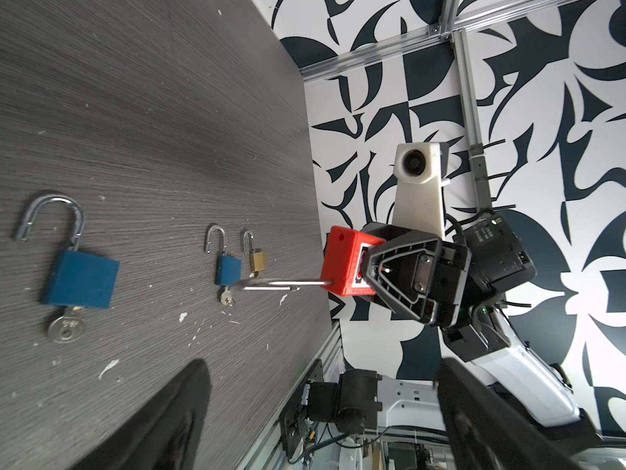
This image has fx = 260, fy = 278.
Operator: Depth reading at the point at (x=52, y=160), in mm? Digits only.
Robot: 192
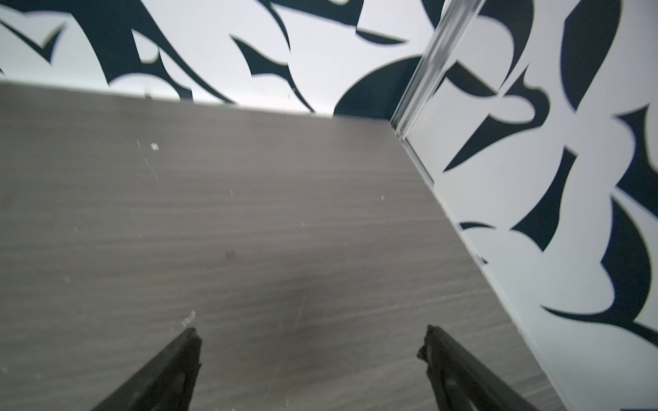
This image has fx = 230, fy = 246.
Operator: Depth reading at the point at (x=254, y=254), in mm? Digits only.
Robot: 236
